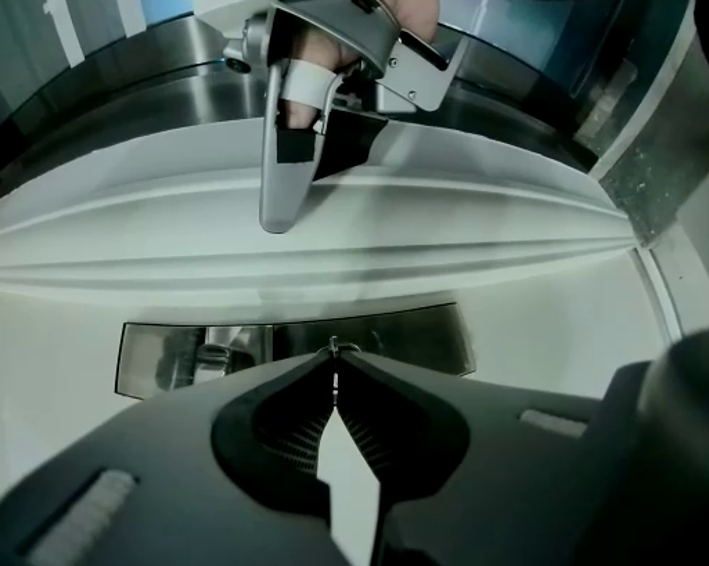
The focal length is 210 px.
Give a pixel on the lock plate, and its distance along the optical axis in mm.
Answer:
[418,341], 179 mm

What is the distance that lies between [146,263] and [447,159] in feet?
1.263

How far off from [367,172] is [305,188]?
3.86 inches

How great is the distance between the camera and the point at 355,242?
6.88 inches

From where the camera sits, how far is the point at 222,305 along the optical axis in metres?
0.159

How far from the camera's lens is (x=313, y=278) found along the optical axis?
0.169 metres

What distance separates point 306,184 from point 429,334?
0.158m

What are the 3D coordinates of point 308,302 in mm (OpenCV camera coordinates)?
(-39, 17, 174)

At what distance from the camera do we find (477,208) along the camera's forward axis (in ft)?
0.668

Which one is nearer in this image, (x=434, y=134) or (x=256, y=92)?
(x=256, y=92)

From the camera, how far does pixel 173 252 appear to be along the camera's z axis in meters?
0.142

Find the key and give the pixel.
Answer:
(331, 349)

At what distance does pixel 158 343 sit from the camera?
137 millimetres

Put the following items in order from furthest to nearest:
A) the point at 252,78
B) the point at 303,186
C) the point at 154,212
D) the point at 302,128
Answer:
1. the point at 252,78
2. the point at 154,212
3. the point at 303,186
4. the point at 302,128

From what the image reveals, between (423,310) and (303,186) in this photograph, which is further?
(423,310)

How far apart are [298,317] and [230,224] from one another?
0.099 m

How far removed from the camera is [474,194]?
206 mm

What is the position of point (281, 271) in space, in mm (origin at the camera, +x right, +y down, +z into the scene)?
(-59, -8, 163)

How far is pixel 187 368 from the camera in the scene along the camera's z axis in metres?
0.137
